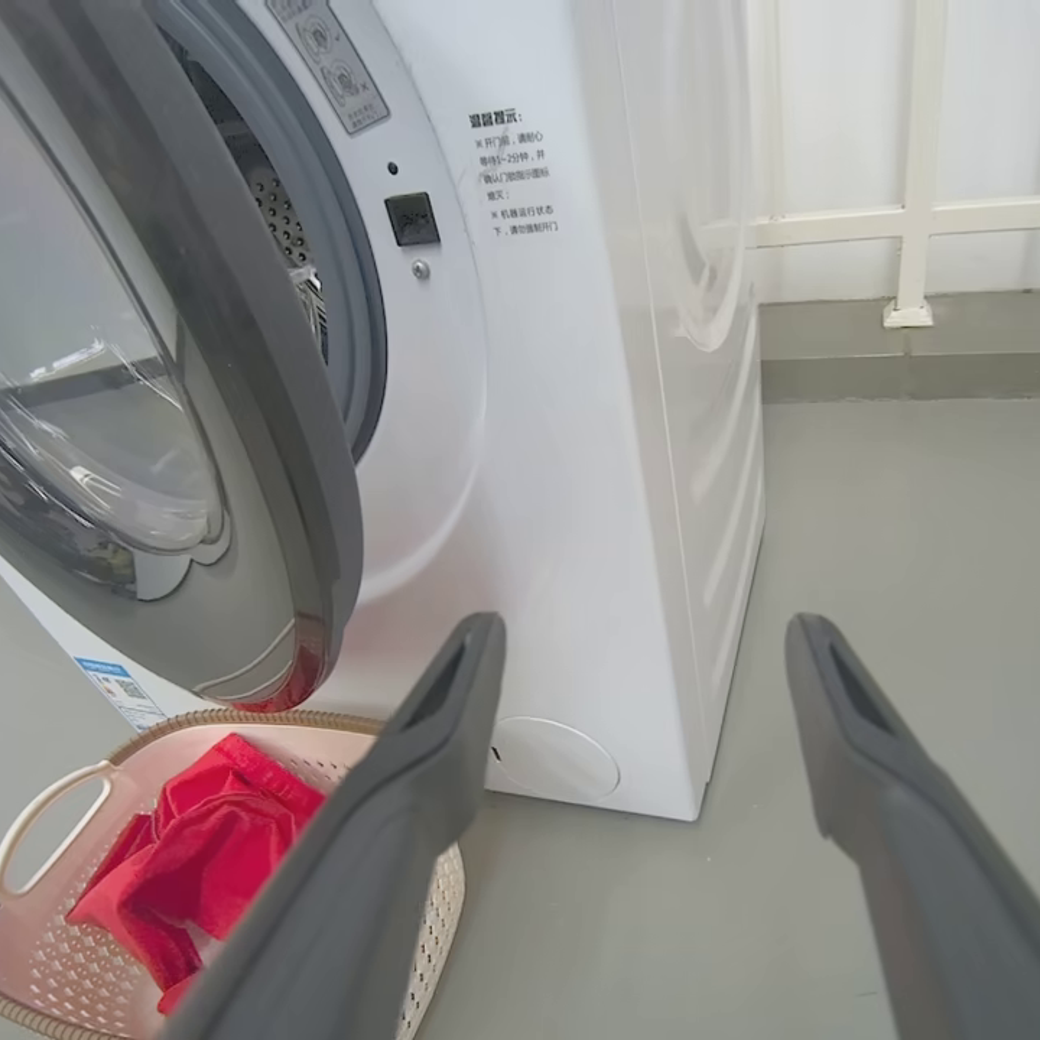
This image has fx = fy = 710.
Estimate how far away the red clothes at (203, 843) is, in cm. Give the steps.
Actual span ≈ 14.1 cm
Endpoints: (126, 948), (269, 756)
Apparent span = √((269 − 126)² + (948 − 756)²) = 239 px
Distance = focal length × actual span ÷ apparent span = 710 × 14.1 ÷ 239 = 41.9 cm
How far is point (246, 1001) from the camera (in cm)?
5.2
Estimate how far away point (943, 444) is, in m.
0.891
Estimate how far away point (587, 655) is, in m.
0.414
